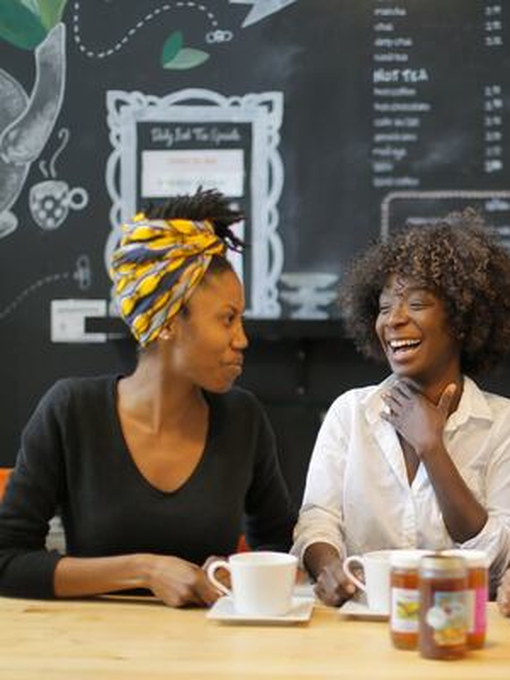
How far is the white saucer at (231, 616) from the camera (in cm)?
162.8
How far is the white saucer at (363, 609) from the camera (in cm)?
166.7
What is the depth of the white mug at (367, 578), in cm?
166.1
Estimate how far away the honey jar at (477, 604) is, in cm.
150.4
